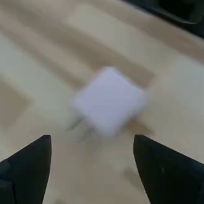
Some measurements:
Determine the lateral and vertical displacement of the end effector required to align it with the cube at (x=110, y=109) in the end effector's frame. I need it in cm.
Right 1.5 cm, then up 0.7 cm
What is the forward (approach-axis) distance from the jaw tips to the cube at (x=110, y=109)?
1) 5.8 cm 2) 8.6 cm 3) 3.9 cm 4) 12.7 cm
3)
